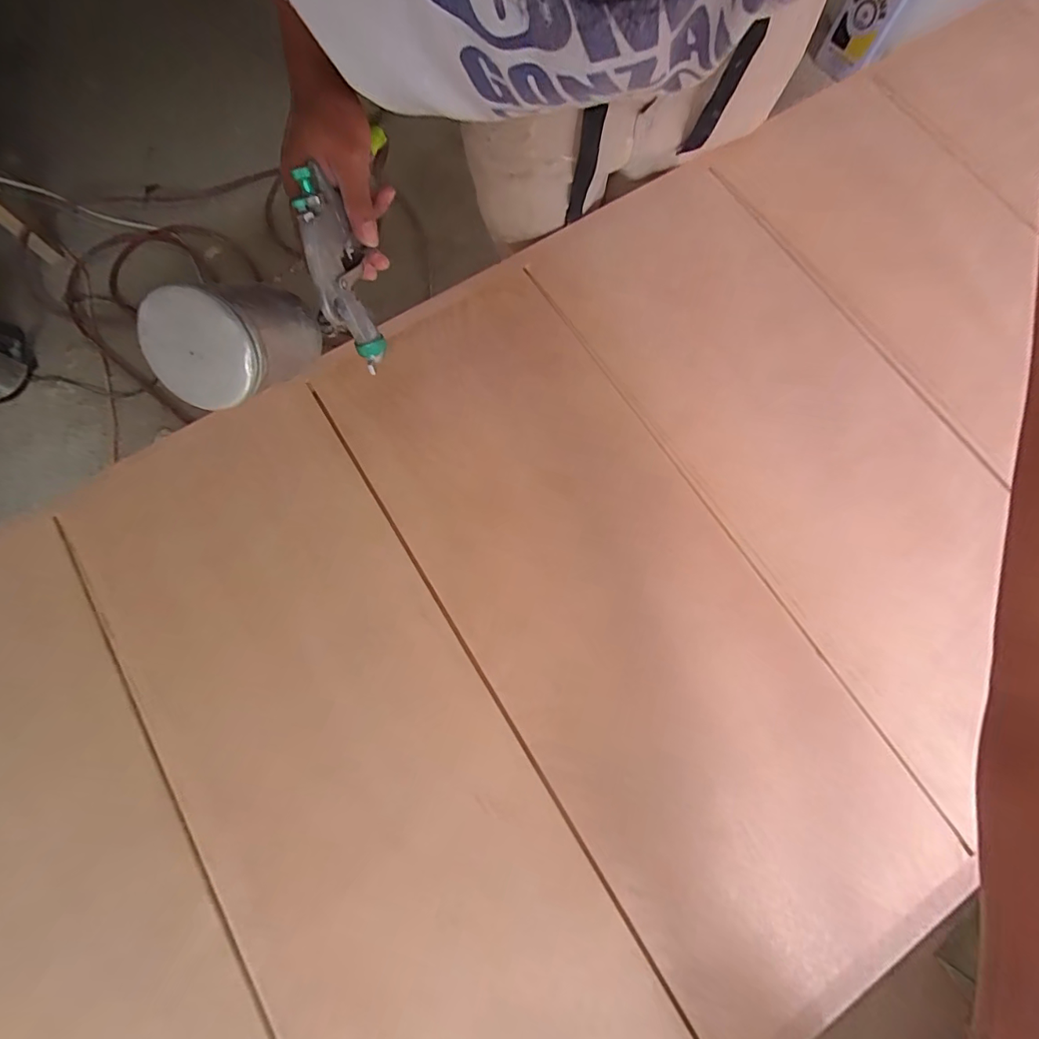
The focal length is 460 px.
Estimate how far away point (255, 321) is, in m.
0.336
